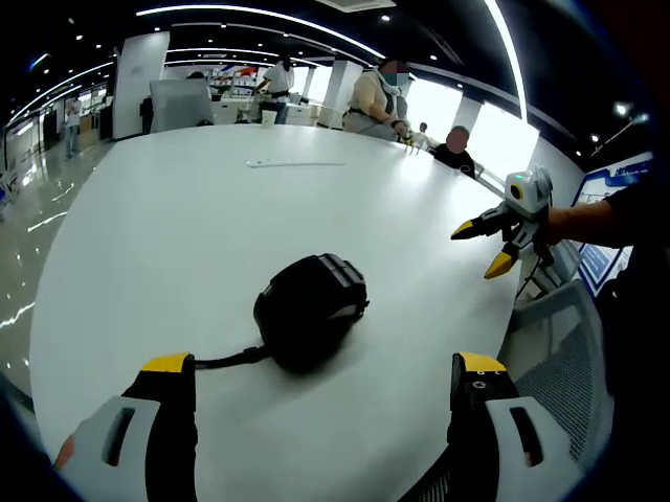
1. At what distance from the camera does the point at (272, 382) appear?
The depth is 6 in.
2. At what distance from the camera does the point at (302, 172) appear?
The depth is 20 in.
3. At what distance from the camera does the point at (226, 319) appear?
The depth is 7 in.
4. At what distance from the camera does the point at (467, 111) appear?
The depth is 135 in.
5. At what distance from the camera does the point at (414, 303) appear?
The depth is 11 in.
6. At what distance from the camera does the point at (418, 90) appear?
The depth is 156 in.
